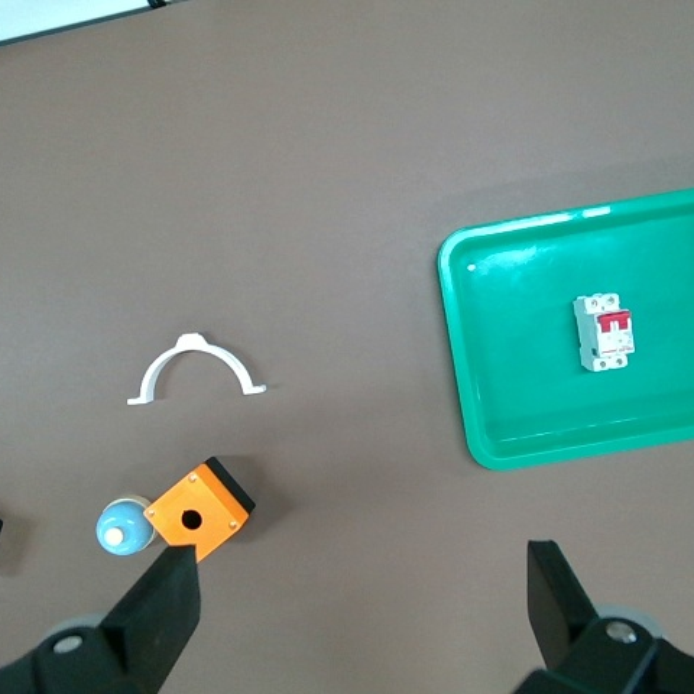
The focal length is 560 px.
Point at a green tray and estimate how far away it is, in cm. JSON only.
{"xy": [674, 252], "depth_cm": 61.0}
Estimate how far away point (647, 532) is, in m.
0.635
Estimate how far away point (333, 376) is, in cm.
62.6
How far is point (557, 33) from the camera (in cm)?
59.2
